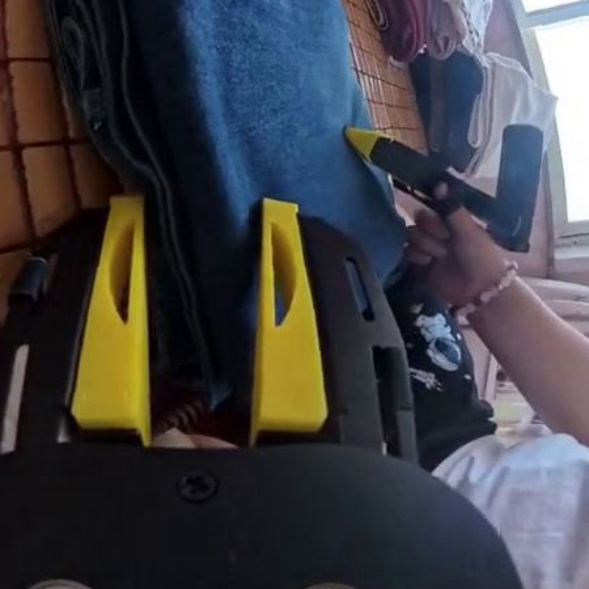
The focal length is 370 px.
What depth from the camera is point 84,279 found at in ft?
0.260

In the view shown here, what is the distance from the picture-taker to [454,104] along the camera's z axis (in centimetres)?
65.9

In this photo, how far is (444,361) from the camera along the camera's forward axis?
361mm

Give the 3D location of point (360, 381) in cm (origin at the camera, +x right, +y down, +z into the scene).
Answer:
(1.4, 1.8, 7.8)

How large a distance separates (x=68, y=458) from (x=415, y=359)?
34.5 cm

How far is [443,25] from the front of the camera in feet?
1.723

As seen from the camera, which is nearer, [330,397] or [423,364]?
[330,397]

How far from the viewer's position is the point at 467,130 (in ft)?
2.148

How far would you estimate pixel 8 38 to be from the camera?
3.53 inches

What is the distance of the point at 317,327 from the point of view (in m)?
0.086

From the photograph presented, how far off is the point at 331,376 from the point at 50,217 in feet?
0.388

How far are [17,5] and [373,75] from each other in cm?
49.1

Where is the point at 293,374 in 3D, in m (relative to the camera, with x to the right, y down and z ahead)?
(0.000, 0.016, 0.077)

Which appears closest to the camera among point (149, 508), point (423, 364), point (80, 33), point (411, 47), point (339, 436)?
point (149, 508)

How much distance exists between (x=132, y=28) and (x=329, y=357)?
0.112 m

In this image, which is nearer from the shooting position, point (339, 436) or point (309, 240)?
point (339, 436)

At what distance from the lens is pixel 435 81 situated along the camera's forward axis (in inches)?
26.60

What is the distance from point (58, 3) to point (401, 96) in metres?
0.638

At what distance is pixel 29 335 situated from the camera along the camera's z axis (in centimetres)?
6.7

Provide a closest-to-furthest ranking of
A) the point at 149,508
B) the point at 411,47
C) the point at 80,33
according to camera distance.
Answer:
1. the point at 149,508
2. the point at 80,33
3. the point at 411,47

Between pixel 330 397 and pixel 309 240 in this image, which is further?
pixel 309 240

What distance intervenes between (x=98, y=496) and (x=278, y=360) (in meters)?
0.043

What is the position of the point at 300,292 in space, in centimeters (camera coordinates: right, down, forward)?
(0.1, 0.0, 9.1)
